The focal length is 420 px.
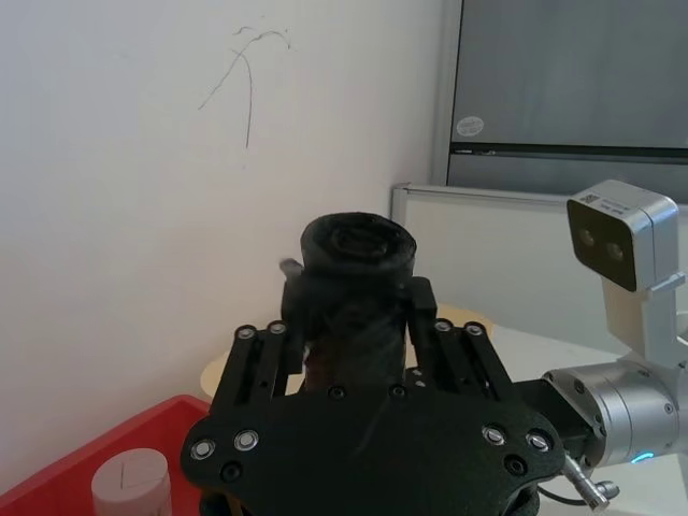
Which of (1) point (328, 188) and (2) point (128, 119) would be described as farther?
(1) point (328, 188)

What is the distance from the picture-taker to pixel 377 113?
2.511ft

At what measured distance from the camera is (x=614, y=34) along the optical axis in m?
0.89

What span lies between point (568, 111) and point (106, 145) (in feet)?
3.15

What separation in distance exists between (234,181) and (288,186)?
0.10m

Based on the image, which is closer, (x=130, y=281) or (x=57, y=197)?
(x=57, y=197)

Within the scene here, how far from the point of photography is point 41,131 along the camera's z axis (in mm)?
305

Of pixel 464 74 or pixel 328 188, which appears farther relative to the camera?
pixel 464 74

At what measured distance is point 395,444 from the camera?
103 millimetres

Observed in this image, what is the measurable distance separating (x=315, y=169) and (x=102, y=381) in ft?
1.26

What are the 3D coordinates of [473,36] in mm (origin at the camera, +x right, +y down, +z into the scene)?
(313, -536, 1006)

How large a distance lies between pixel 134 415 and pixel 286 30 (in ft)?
1.52

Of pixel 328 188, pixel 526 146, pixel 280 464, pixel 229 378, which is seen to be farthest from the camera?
pixel 526 146

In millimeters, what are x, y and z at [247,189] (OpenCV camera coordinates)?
(-114, -84, 507)

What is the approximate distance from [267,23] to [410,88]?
0.47m

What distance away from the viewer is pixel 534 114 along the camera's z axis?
0.98m

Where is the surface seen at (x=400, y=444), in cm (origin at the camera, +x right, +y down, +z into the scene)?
(1.4, 4.5, 10.3)

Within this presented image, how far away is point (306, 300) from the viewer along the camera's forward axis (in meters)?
0.16

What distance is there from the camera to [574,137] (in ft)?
3.14

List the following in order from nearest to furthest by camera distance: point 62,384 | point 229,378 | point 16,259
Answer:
point 229,378 < point 16,259 < point 62,384

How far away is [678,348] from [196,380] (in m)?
0.46

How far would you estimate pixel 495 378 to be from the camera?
0.14m

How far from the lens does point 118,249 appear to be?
38.7 centimetres
